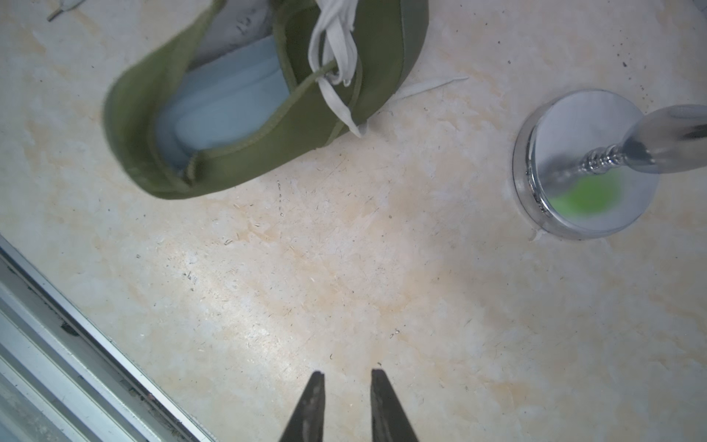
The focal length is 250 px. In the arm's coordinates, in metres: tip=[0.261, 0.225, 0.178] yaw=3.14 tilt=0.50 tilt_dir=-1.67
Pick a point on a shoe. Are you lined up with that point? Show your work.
Shoe: at (329, 126)
Where the gripper would land: (342, 290)
Gap right in the picture ~ -0.013 m
Gap up in the picture ~ 0.134 m
Picture right, in the arm's axes = (cos(yaw), sin(yaw)) = (cos(3.14), sin(3.14)) = (-1.000, 0.002)
Picture up, in the arm's axes = (-sin(yaw), cos(yaw)) = (-0.002, -1.000)
Move = gap right * picture right + gap up * picture up = -0.013 * (-1.000, 0.002) + 0.134 * (-0.002, -1.000) = (0.013, -0.134) m
Target = tip + move = (0.261, 0.225) + (0.013, -0.134) = (0.274, 0.091) m
Length of the move = sqrt(0.013**2 + (-0.134)**2) = 0.135 m
Lined up (within 0.02 m)? 0.135 >= 0.02, so no
